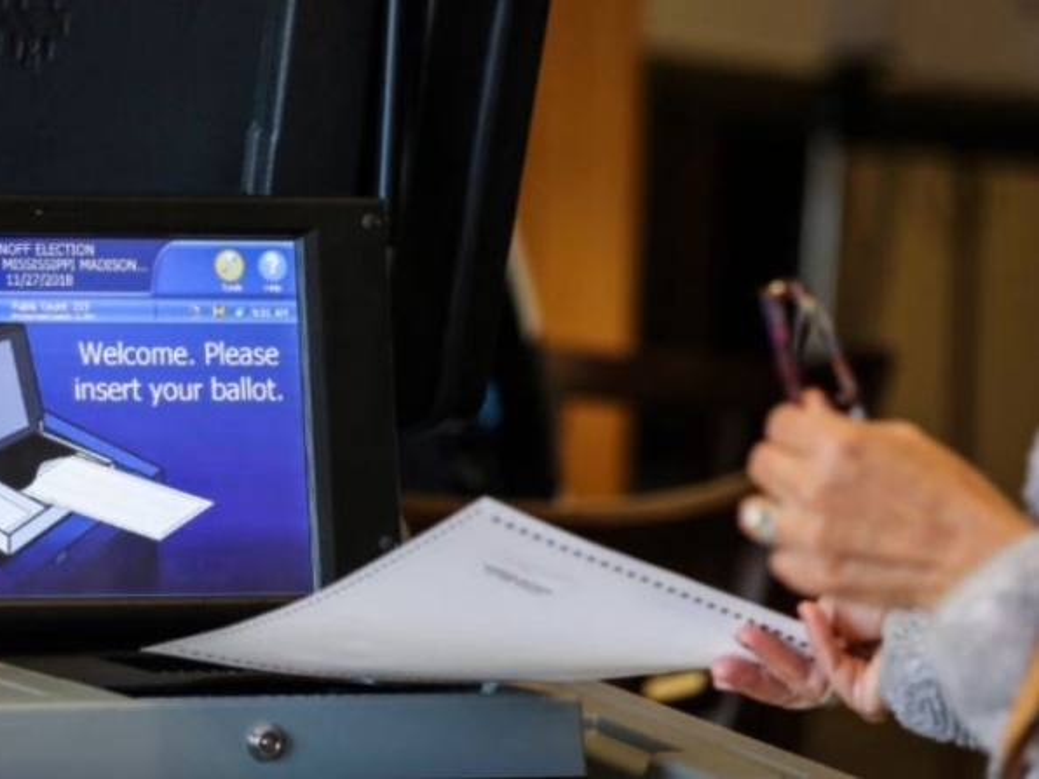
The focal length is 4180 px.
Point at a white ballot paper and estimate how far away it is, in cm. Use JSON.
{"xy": [492, 614], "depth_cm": 208.3}
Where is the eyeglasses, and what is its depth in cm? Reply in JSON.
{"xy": [808, 345], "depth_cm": 238.9}
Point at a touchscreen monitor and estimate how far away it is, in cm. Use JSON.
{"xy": [88, 415], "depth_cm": 230.0}
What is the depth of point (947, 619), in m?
1.950
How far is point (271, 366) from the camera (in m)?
2.337
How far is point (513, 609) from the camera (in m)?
2.083
